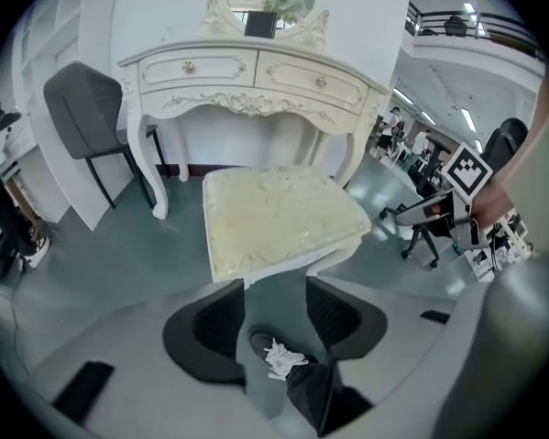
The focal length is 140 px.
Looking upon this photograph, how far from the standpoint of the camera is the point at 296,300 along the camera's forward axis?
55.2 centimetres

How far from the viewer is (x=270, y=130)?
2.608ft

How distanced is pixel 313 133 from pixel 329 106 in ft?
1.688

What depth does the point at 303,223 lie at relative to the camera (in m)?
0.249

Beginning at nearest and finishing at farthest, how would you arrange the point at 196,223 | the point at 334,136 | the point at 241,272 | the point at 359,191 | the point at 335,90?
the point at 241,272
the point at 335,90
the point at 196,223
the point at 334,136
the point at 359,191

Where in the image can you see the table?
(253, 73)

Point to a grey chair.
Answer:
(88,119)

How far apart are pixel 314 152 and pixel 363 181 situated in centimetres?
91.2

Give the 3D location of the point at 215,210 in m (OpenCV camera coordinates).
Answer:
(-0.101, -0.015, 0.227)

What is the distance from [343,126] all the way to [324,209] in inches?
15.02

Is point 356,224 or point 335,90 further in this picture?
point 335,90

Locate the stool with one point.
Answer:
(279, 220)

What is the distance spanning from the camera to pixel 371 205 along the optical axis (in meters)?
1.125

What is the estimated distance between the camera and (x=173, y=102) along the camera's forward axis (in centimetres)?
29.4

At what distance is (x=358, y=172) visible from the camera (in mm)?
1528

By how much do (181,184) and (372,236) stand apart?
1431 mm

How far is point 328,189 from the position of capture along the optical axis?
0.333 m

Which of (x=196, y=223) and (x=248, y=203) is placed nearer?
(x=248, y=203)

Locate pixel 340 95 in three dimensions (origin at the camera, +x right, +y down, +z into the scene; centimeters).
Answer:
(22.2, -40.8, 33.8)

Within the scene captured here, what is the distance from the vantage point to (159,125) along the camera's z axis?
0.608m
